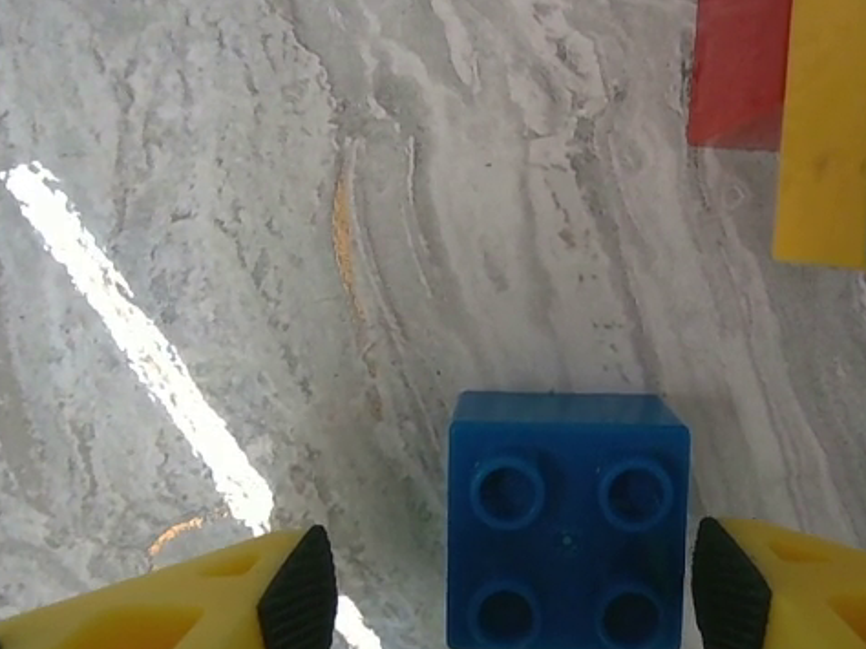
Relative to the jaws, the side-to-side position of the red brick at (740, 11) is 3 cm to the right.
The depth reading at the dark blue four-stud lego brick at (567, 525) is 9 cm.
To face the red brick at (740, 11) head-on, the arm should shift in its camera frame up.
